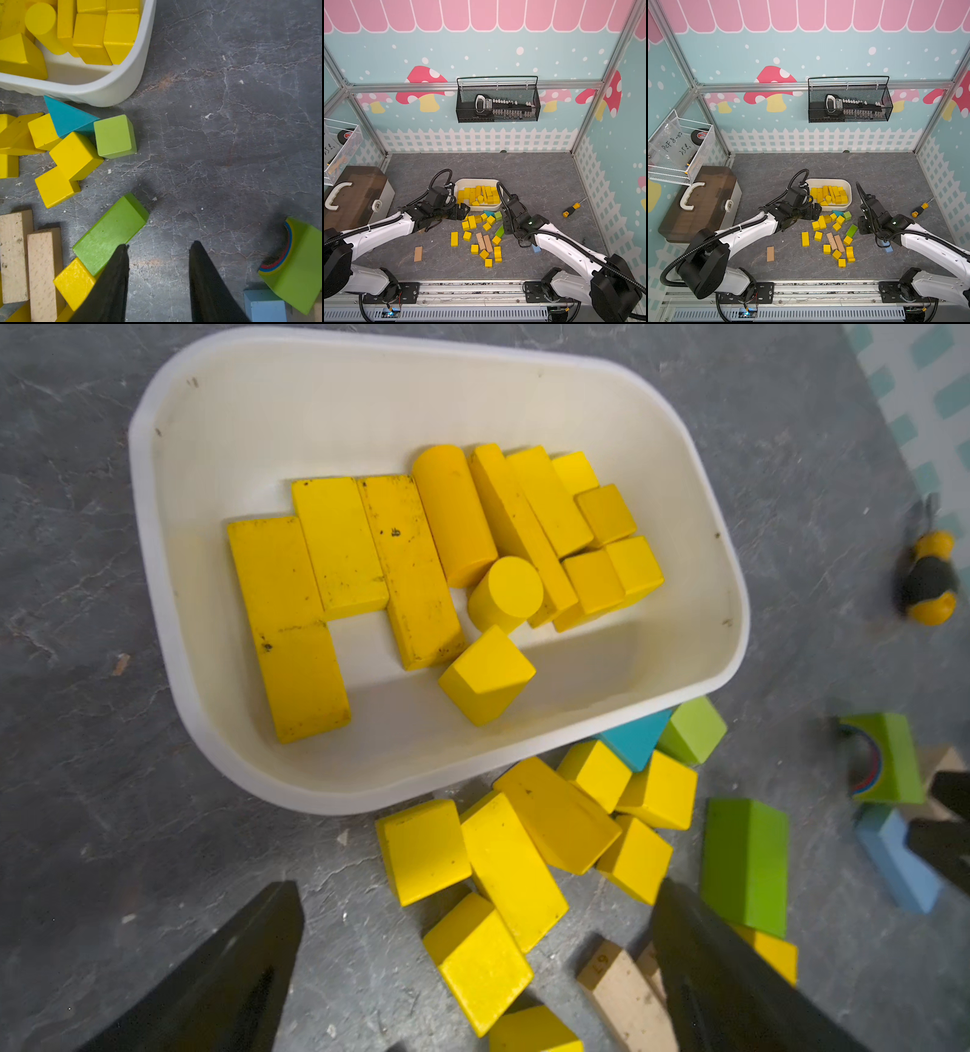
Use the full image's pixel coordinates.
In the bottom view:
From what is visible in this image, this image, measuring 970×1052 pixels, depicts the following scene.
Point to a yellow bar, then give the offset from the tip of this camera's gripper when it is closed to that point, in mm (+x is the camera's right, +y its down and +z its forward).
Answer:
(513, 878), offset (15, 31, 88)

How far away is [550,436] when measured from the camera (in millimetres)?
226

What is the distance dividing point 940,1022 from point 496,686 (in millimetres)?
387

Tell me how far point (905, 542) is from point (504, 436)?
0.46 meters

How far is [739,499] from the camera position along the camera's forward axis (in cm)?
32.7

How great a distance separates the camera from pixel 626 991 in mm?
194

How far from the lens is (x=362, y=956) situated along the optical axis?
16.9cm

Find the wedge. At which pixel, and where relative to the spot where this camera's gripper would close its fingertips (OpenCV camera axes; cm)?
(556, 814), offset (3.6, 0.6, 9.3)

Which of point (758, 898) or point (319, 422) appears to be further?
point (758, 898)

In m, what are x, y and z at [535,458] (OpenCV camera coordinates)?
(0.027, -0.118, 0.219)

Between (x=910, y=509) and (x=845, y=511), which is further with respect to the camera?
(x=910, y=509)

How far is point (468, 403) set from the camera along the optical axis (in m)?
0.19

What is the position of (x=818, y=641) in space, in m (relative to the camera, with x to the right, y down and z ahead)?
(0.260, -0.035, 0.326)

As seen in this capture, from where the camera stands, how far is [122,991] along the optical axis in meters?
0.14

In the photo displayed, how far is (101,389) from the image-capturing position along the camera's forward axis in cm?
17.4

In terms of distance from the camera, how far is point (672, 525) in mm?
227

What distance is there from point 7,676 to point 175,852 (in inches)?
3.41

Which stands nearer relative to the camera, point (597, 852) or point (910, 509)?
point (597, 852)

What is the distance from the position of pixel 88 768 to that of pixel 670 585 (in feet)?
0.92
